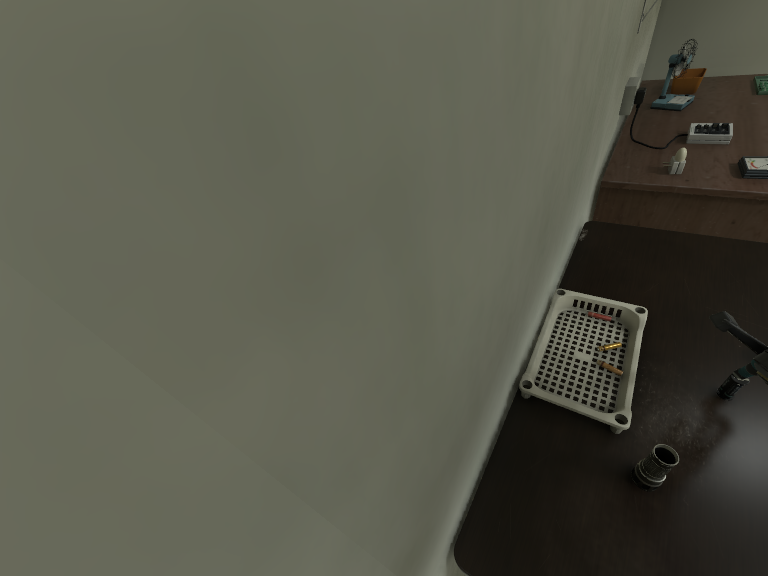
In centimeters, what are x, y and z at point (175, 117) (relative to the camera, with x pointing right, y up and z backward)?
(-4.9, 4.0, -8.0)

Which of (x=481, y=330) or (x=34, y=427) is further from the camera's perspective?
(x=481, y=330)

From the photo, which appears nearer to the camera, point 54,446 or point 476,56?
point 54,446

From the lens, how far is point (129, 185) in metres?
0.076

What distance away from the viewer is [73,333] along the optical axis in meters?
0.074

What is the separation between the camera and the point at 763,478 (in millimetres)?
495

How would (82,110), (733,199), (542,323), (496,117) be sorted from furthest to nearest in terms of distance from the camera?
(733,199) > (542,323) > (496,117) > (82,110)

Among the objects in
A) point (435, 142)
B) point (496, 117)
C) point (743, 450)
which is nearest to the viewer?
point (435, 142)

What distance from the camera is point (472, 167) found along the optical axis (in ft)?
0.755

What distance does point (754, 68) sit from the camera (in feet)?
4.715

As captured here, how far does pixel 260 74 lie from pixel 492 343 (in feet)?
1.253

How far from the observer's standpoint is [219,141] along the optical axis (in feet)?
0.292

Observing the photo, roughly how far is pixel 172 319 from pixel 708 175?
1.306 meters

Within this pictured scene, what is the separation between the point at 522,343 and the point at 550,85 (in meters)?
0.417

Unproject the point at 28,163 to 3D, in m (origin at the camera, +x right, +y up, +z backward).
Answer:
(-0.065, 0.023, -0.062)

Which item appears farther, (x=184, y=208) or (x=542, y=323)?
(x=542, y=323)

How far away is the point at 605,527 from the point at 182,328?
64.2 cm

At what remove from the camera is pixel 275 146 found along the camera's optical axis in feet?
0.338

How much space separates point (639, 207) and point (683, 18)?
1118mm

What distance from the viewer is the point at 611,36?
1.897ft

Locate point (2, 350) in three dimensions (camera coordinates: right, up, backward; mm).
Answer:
(-73, -12, -65)

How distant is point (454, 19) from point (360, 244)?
0.122m

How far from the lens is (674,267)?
0.799 meters
